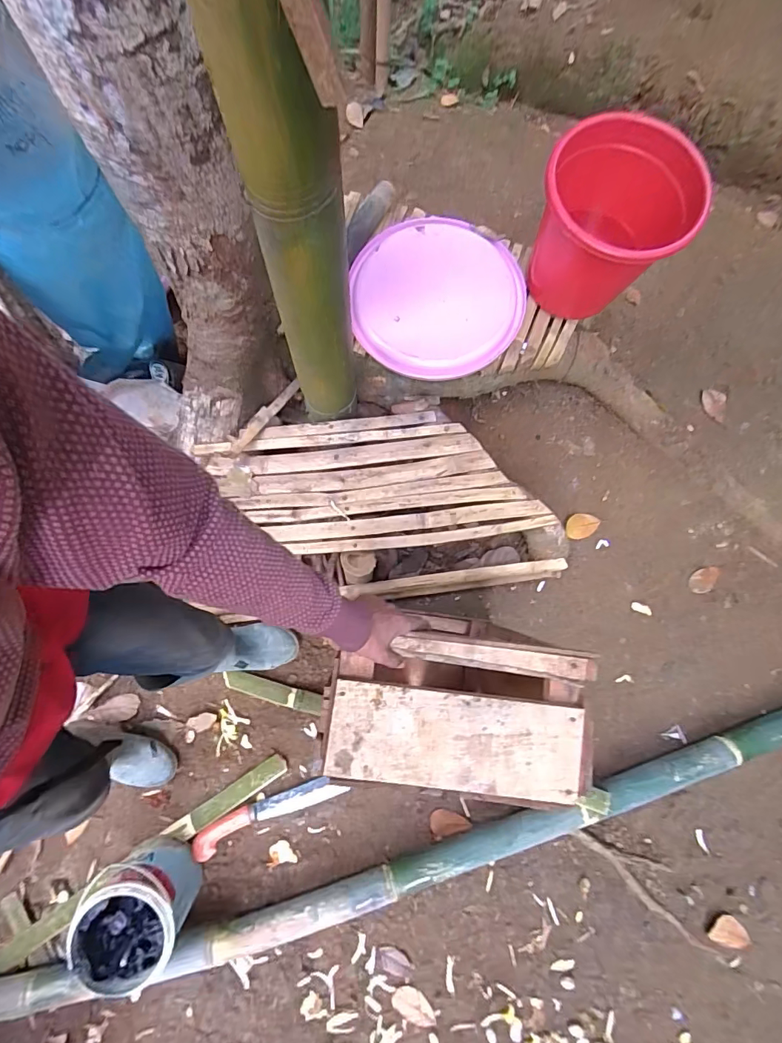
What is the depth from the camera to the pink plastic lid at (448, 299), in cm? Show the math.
Edge pixels: (349, 295), (526, 295)
Physical size across the line of sight ≈ 39.9 cm
Size in the image = 526 - 349 = 177 px
Focal length ≈ 450 px
Distance from the camera = focal length * physical size / size in the image = 450 * 39.9 / 177 = 101.4 cm
